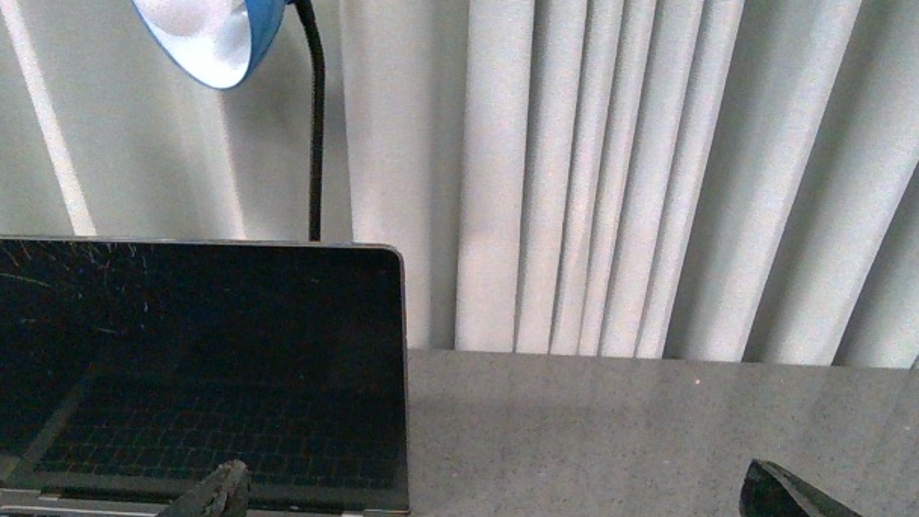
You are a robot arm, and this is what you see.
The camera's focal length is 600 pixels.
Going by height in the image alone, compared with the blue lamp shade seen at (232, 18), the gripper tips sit lower.
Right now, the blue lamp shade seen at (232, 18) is 14 in from the gripper tips.
